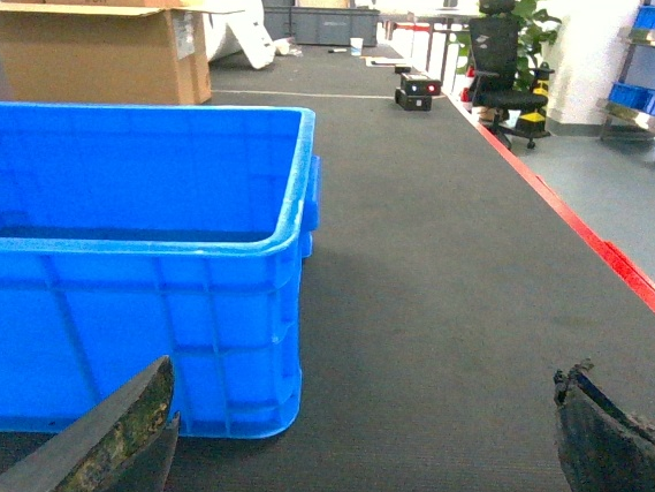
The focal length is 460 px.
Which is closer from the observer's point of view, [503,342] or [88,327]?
[88,327]

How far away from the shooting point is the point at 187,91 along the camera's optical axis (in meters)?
1.21

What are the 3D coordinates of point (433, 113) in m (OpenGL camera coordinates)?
(0.295, 0.368, -1.302)

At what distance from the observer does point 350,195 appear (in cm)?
77.4

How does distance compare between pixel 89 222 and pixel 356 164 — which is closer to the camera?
pixel 89 222

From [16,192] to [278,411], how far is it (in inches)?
18.61

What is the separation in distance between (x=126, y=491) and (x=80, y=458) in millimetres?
12

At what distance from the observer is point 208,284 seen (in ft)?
0.86

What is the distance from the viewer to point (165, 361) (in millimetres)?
94

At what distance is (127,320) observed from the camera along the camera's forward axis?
27.7 centimetres

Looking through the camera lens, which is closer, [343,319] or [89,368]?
[89,368]

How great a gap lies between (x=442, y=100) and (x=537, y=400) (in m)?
1.23

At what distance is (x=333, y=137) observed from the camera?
1.06 meters

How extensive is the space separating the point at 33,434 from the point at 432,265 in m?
0.44

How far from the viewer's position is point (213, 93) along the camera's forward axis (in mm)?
1477

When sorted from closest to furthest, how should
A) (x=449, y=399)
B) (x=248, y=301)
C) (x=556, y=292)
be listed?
(x=248, y=301) → (x=449, y=399) → (x=556, y=292)

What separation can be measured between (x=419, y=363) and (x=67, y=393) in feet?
0.92

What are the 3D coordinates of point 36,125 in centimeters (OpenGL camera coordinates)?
(-33.9, 14.1, -53.7)

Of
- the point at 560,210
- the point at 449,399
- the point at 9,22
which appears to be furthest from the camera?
the point at 9,22

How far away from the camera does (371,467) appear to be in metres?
0.32

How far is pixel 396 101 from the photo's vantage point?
1404mm

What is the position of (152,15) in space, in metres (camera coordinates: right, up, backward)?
(-0.403, 0.531, -1.075)

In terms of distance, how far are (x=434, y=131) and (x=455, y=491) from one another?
3.098ft
